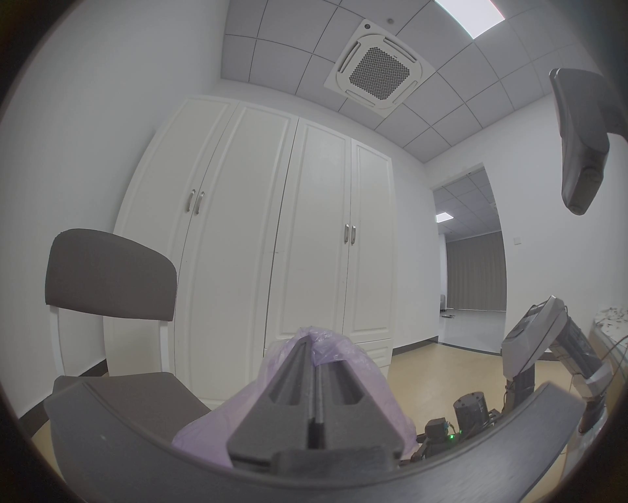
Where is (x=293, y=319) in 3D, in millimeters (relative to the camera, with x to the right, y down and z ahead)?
(-93, 311, 756)

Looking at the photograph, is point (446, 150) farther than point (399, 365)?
Yes

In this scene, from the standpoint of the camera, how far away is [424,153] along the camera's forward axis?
226.2cm

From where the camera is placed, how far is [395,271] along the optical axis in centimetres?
101.0

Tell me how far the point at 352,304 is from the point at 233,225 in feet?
2.35

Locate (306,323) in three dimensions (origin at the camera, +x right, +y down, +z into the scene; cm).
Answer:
(-3.6, 33.3, 75.9)

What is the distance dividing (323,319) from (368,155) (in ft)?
3.72

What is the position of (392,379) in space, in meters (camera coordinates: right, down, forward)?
(0.650, 1.052, 1.121)

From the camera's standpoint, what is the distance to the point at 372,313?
92.4 cm

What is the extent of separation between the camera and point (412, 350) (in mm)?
1743

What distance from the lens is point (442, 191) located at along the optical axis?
121.73 inches

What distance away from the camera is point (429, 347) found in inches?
71.43

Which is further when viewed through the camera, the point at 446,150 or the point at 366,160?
the point at 446,150

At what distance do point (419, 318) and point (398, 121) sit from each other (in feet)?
8.69

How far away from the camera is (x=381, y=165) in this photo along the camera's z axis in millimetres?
1145

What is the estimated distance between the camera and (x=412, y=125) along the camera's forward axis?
180.5cm

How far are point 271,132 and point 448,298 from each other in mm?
7203

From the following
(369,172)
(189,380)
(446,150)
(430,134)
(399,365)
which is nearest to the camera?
(189,380)

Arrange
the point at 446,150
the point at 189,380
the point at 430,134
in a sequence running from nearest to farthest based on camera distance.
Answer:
the point at 189,380
the point at 430,134
the point at 446,150

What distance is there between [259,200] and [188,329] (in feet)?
2.17

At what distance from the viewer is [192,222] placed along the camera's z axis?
640 mm

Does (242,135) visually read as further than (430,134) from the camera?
No

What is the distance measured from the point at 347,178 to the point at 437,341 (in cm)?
261.7
